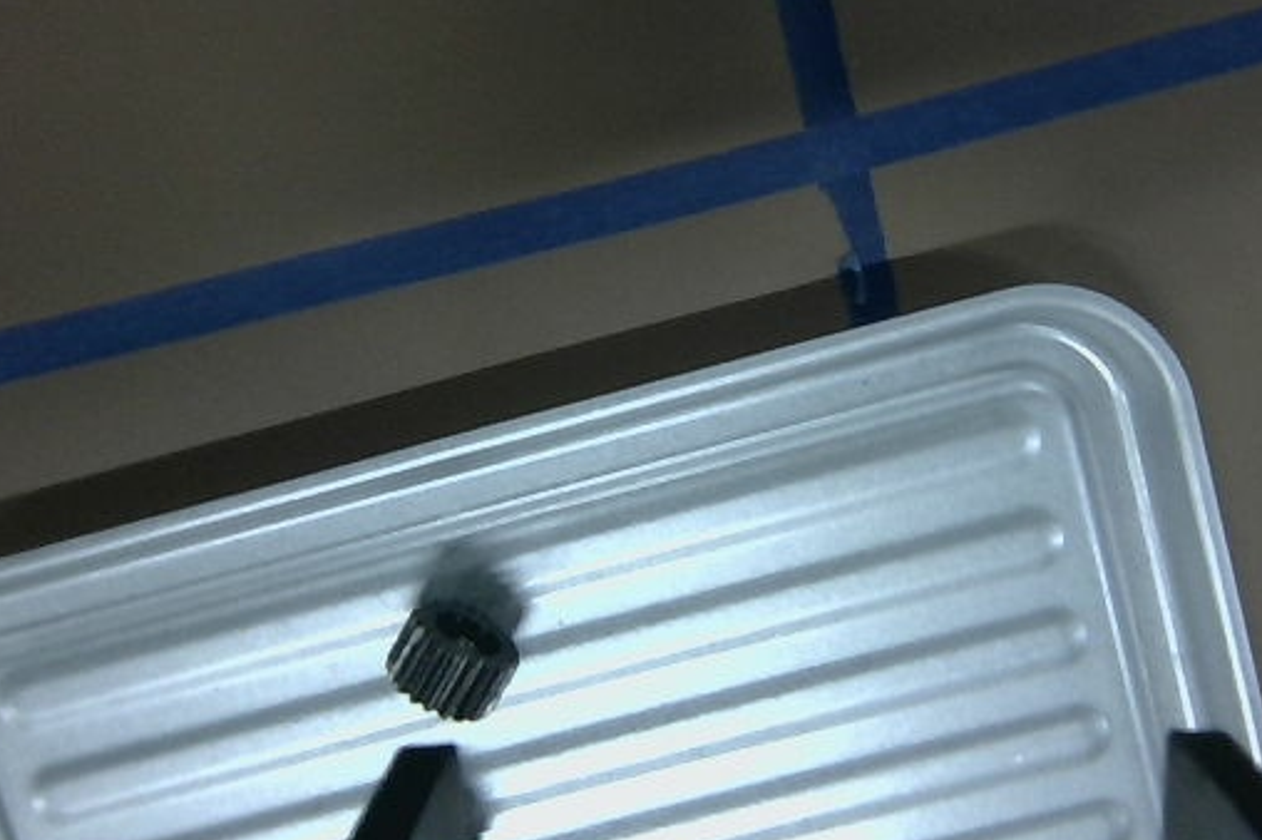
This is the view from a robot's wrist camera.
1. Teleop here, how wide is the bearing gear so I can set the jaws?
2.2 centimeters
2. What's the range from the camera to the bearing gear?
21.0 centimeters
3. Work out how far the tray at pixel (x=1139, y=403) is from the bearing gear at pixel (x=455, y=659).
13.4 centimeters
